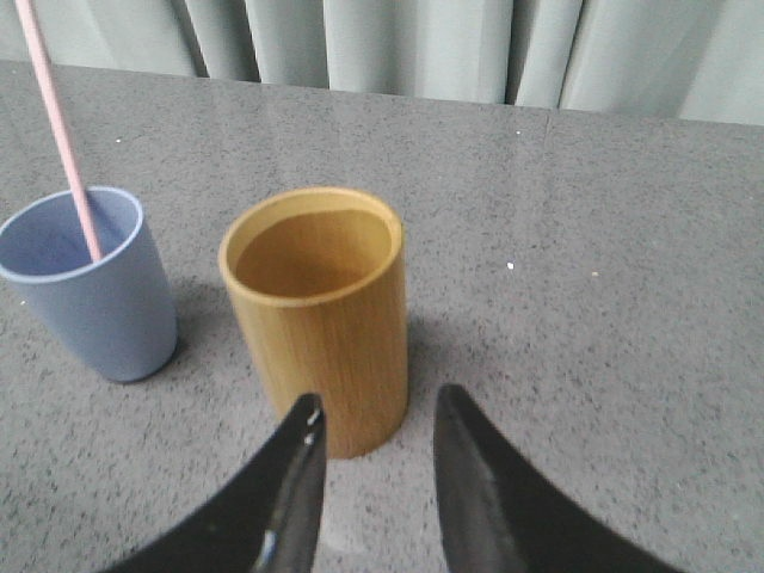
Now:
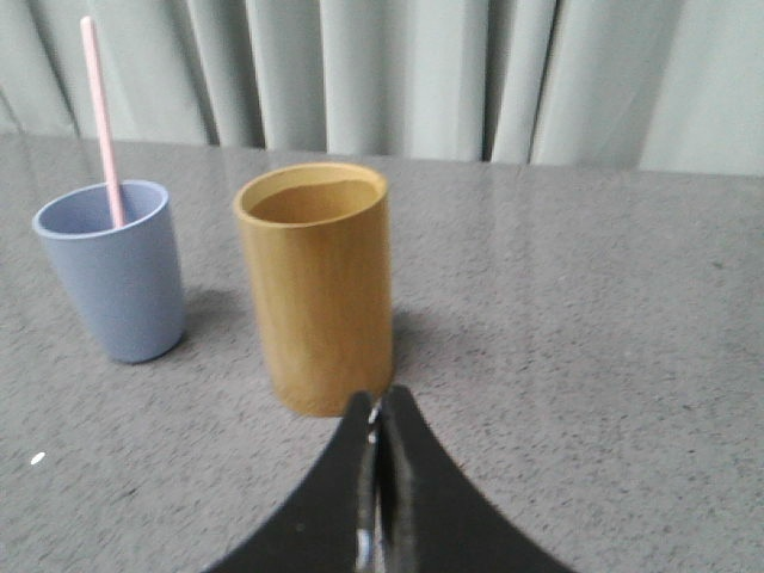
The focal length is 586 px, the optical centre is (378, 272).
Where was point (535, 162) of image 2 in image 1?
[566, 107]
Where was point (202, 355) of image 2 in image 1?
[199, 372]
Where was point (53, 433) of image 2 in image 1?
[44, 472]
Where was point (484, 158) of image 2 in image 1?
[507, 97]
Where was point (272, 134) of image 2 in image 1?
[268, 65]
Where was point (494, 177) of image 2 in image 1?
[520, 127]
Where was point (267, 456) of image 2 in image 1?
hidden
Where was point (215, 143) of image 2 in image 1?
[202, 75]
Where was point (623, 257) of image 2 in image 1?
[665, 245]
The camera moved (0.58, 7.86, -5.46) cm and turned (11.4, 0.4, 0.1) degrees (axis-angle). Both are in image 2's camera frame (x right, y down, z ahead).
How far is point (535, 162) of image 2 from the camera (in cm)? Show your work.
Match in image 1: (566, 107)
Lens distortion: small
Without the rotation = (566, 107) rotated by (-11.4, -0.4, -0.1) degrees = (555, 228)
Parallax in y = 228 - 162 = 66 px
Pixels from centre = 228 - 272 = -44 px
Depth = (focal length * move down - pixels from centre * move ahead) / parallax = (586 * 7.86 - (-44) * (-5.46)) / 66 = (4605.96 - 240.24) / 66 = 4365.72 / 66 = 66.1 cm
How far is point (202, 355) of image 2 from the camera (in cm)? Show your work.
Match in image 1: (199, 372)
Lens distortion: small
Without the rotation = (199, 372) rotated by (-11.4, -0.4, -0.1) degrees = (185, 499)
Parallax in y = 499 - 355 = 144 px
Pixels from centre = 499 - 272 = 227 px
Depth = (focal length * move down - pixels from centre * move ahead) / parallax = (586 * 7.86 - 227 * (-5.46)) / 144 = (4605.96 - (-1239.42)) / 144 = 5845.38 / 144 = 40.6 cm
